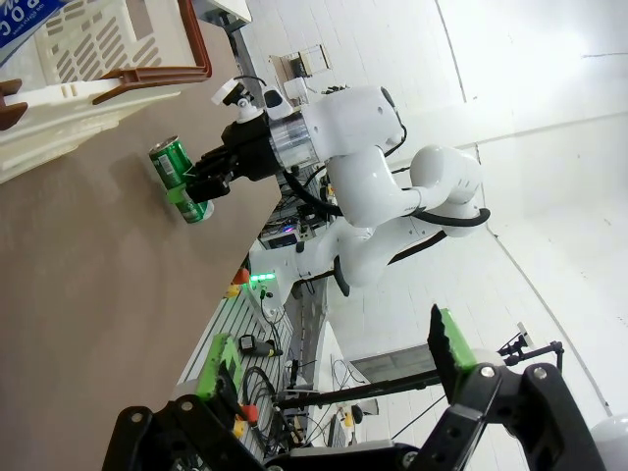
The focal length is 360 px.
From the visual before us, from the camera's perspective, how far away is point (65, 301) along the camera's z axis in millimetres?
301

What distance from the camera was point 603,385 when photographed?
6.247 feet

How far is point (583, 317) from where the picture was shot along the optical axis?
2557mm

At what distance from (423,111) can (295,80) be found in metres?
2.237

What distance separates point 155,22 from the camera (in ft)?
0.899

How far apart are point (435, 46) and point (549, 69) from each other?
156.5 centimetres

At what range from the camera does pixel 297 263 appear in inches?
40.67

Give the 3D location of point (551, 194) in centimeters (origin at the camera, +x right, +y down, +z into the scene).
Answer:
(332.3, -64.8, 418.2)

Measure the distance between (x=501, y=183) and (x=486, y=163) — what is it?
1.225 ft

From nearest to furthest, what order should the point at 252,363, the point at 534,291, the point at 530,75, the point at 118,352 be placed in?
the point at 118,352 < the point at 252,363 < the point at 534,291 < the point at 530,75

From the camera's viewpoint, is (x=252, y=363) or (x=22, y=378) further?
(x=252, y=363)

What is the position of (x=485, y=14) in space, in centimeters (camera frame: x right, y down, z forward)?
(206.4, -274.5, 332.8)

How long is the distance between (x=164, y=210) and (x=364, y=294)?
3.995m

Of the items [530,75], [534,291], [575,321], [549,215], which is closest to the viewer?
[575,321]

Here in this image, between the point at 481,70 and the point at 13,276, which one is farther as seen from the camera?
the point at 481,70

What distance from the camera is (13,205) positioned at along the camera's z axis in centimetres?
25.3

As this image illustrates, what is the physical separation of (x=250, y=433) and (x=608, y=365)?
9.328 ft

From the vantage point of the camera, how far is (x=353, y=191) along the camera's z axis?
1.651 ft

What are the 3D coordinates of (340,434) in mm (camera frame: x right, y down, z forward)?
(95, 725, 1199)

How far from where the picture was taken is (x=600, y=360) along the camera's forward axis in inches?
82.87

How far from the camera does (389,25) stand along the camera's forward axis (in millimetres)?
3648

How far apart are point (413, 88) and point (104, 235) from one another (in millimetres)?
4306

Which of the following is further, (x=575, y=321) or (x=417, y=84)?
(x=417, y=84)
